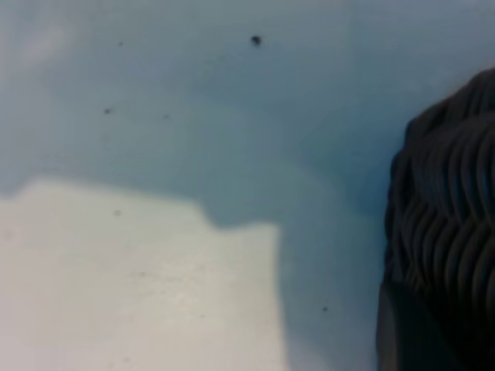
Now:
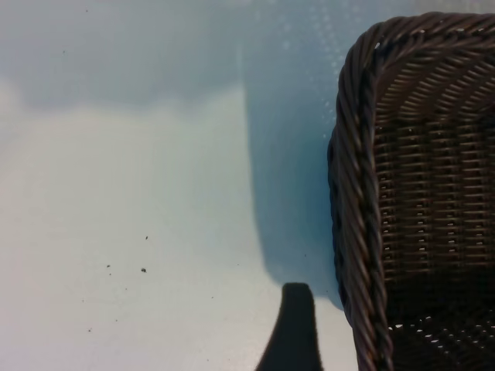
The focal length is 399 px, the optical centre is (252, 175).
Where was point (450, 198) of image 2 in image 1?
out of view
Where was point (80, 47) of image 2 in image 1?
out of view
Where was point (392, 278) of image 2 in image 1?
out of view
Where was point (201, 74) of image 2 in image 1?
out of view
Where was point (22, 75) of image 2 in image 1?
out of view
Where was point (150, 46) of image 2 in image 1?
out of view
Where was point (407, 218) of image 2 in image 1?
out of view
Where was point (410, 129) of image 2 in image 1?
out of view
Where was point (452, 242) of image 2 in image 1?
out of view
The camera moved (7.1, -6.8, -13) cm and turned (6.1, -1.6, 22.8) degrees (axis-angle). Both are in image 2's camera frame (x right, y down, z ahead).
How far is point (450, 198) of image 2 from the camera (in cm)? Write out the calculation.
In image 1: out of view, so can't triangulate
Depth by eye ≈ 32.7 cm
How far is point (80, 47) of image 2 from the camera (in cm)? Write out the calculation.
In image 1: out of view, so can't triangulate
Depth by eye ≈ 27.1 cm
